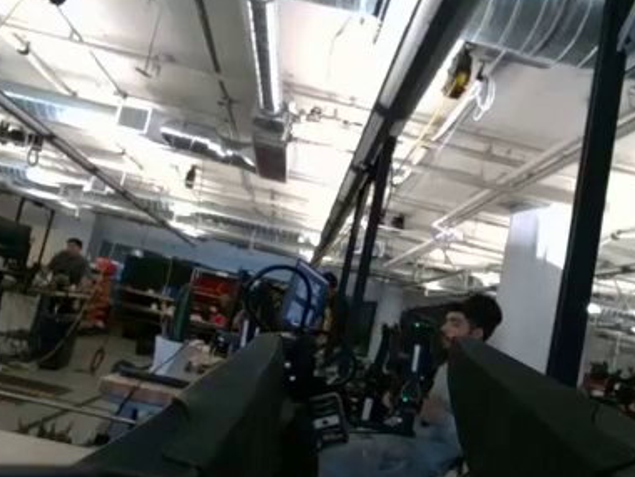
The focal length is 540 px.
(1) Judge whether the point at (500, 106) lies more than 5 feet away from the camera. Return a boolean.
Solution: True
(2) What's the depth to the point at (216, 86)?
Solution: 12.5 feet, roughly.
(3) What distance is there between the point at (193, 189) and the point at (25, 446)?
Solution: It's about 14.8 feet.
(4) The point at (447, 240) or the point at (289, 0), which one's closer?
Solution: The point at (289, 0) is nearer.
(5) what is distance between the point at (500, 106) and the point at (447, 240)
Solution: Best guess: 6.3 feet.
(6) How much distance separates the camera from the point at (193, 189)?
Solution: Somewhere near 15.9 feet.
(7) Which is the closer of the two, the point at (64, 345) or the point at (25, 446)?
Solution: The point at (25, 446) is closer to the camera.
